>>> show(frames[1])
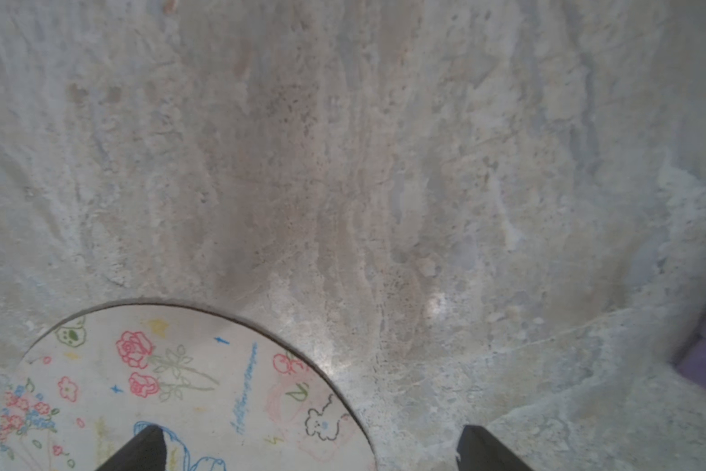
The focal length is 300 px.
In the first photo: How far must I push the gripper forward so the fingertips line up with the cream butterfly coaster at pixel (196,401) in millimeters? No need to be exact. About 31 mm.
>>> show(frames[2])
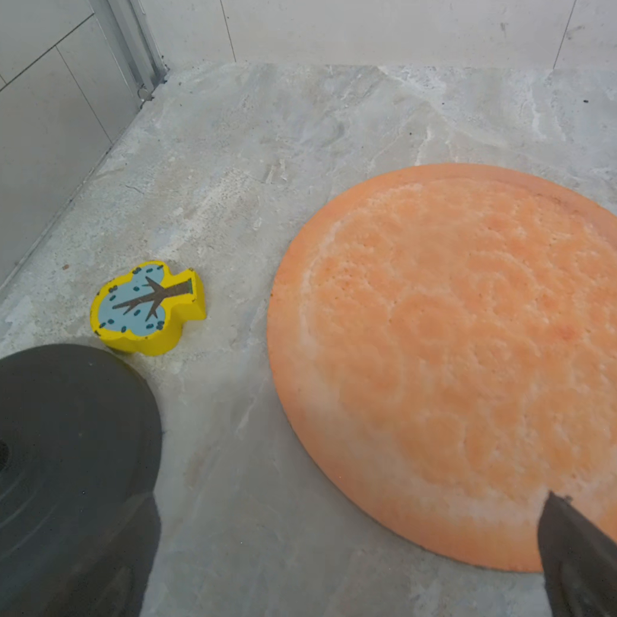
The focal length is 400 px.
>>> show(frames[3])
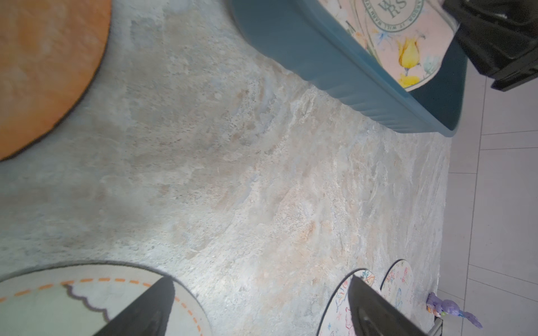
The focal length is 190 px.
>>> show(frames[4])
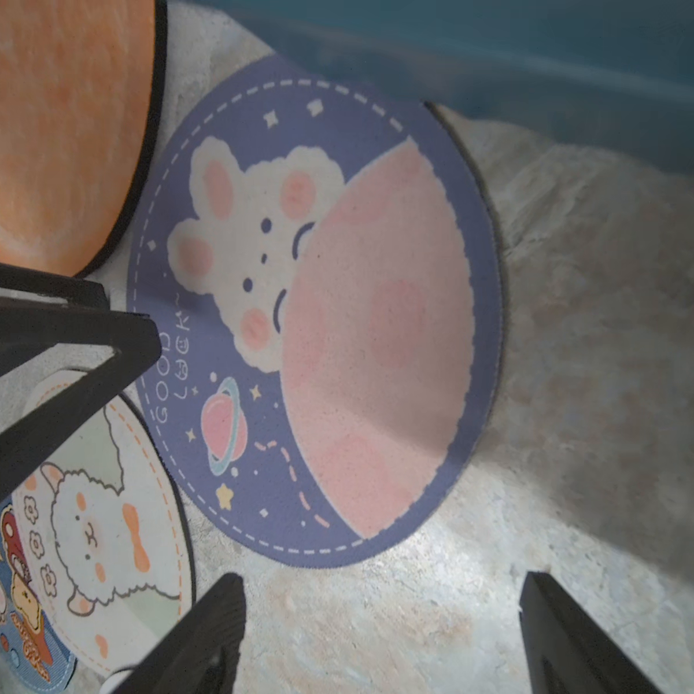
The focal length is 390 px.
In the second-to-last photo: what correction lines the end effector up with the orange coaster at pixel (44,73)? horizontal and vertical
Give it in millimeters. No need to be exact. 105 mm left, 87 mm up.
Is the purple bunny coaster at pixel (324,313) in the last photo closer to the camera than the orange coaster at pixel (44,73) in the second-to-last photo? No.
